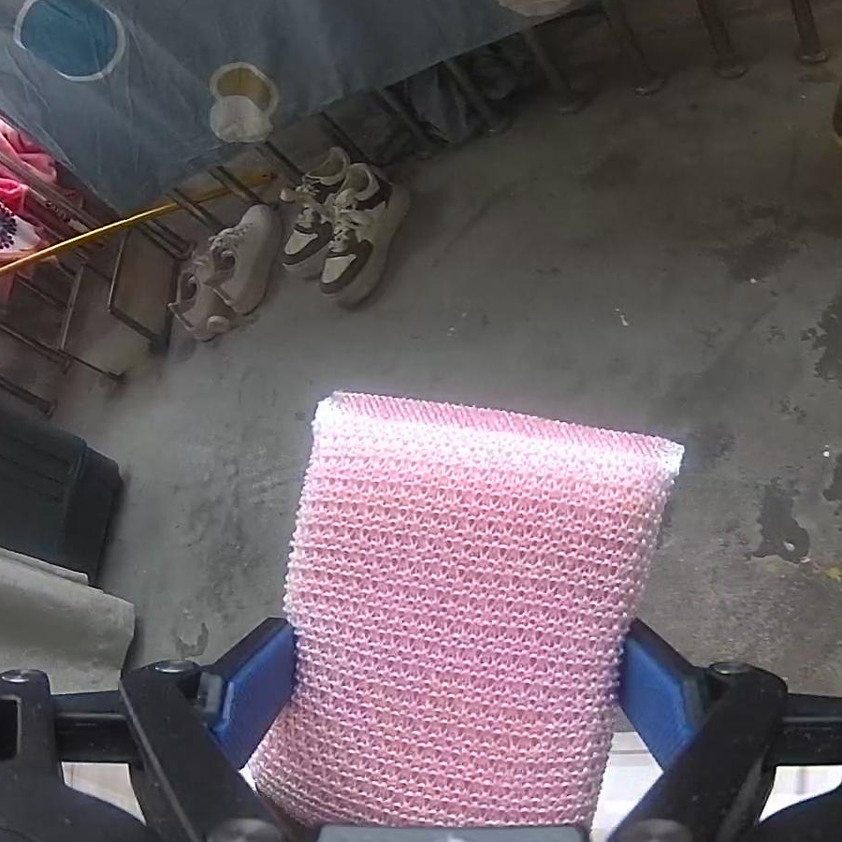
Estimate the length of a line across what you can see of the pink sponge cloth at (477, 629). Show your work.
True size ≈ 6.7 cm
Edge pixels: (286, 594), (619, 655)
Apparent size = √((619 − 286)² + (655 − 594)²) = 339 px
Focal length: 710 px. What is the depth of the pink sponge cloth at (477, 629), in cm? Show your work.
Distance = focal length × true size ÷ apparent size = 710 × 6.7 ÷ 339 = 14.0 cm
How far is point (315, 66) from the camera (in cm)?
108.3
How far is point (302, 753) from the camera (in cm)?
13.6
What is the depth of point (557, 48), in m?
1.11
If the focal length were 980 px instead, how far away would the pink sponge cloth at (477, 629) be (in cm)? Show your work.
Distance = focal length × true size ÷ apparent size = 980 × 6.7 ÷ 339 = 19.4 cm
